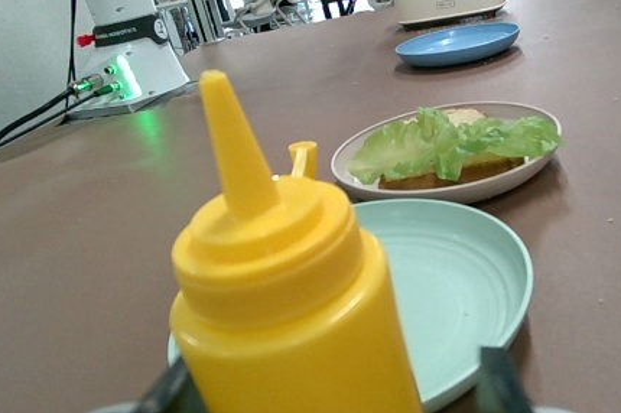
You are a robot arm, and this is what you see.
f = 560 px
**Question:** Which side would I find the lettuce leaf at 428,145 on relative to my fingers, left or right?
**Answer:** right

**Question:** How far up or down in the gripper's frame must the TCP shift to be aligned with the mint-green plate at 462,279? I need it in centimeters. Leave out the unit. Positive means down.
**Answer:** 2.7

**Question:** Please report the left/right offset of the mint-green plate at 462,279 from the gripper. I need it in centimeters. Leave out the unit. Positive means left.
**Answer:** -5.6

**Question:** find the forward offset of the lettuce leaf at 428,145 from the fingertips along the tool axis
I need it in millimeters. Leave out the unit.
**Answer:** 284

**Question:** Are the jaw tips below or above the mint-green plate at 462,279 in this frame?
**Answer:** below

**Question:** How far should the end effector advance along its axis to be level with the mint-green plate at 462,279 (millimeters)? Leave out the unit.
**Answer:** 160

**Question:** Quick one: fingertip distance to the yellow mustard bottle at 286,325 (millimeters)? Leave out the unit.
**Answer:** 71

